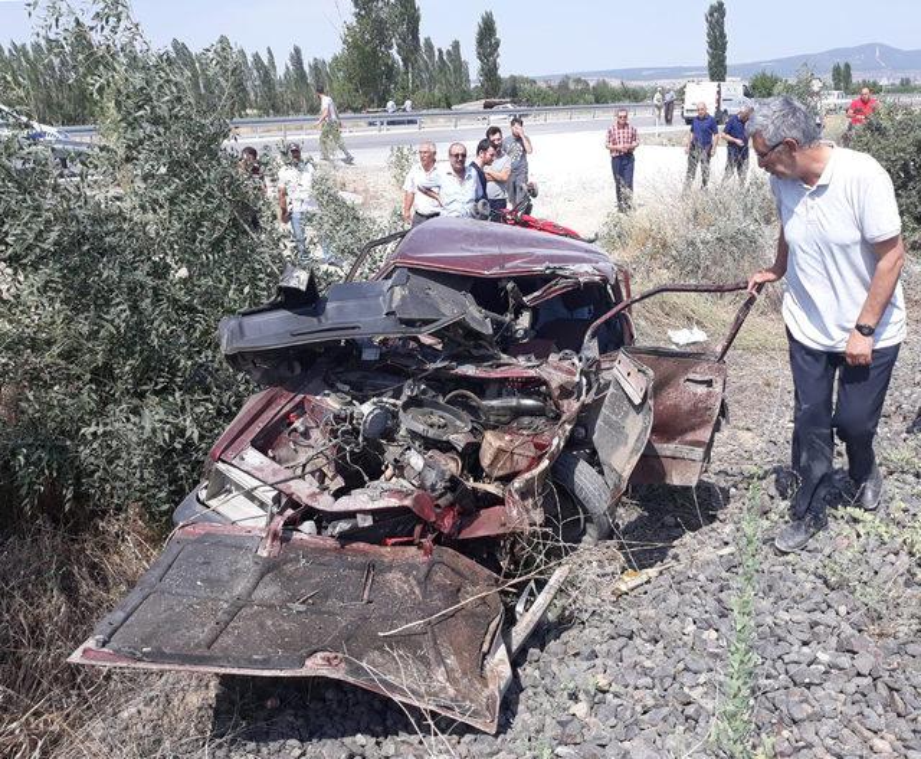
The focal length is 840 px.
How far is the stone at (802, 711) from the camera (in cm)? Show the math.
Opposite edges: (787, 710), (814, 710)
True size ≈ 9.8 cm
Apparent size = 814 − 787 = 27 px
Depth = focal length × true size / apparent size = 840 × 9.8 / 27 = 304.9 cm
